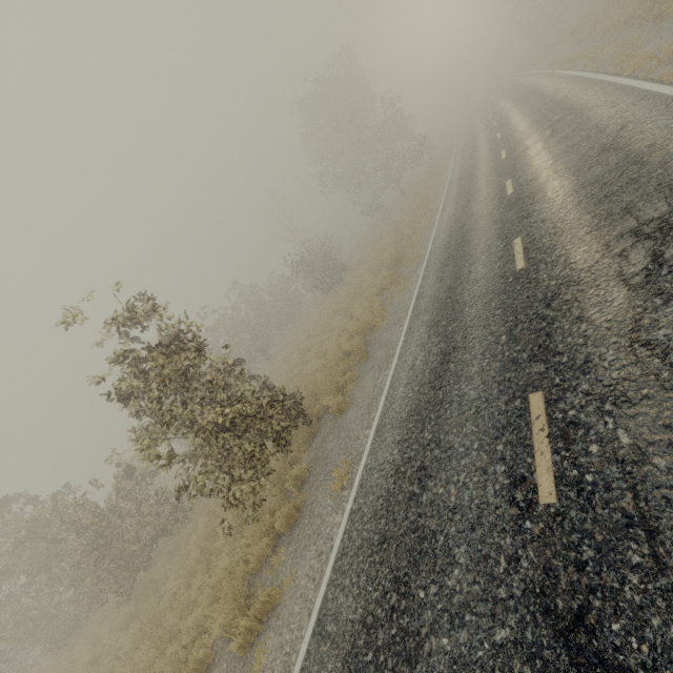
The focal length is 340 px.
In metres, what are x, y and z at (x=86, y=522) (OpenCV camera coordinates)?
(-9.67, 7.19, 13.03)

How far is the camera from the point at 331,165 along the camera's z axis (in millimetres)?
33906

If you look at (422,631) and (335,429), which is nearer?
(422,631)

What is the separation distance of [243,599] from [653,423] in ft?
23.3

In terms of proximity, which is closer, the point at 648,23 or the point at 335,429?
the point at 335,429

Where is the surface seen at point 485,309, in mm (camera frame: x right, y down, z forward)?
(3061, -552, 6922)

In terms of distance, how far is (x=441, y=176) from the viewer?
26.4 meters

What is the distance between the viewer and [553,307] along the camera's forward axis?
17.5ft

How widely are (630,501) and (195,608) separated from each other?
9.52 m

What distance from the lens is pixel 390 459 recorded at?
6.05m

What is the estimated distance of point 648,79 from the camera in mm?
8875

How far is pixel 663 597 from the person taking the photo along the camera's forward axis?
2367mm

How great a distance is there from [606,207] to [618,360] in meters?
3.83

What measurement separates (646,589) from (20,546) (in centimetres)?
1850

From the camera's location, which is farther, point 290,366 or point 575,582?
point 290,366

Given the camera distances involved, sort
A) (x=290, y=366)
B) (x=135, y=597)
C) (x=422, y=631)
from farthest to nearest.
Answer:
1. (x=290, y=366)
2. (x=135, y=597)
3. (x=422, y=631)

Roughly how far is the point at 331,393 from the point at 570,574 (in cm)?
836

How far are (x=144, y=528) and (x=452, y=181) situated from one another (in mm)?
23219

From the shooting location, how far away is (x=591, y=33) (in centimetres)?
1911

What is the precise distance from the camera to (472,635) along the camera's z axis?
10.2 ft

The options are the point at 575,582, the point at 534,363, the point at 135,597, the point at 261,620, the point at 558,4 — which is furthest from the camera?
the point at 558,4

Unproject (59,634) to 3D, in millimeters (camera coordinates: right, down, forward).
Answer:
(-12094, 13012, 14688)

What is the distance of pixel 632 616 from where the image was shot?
2414 millimetres
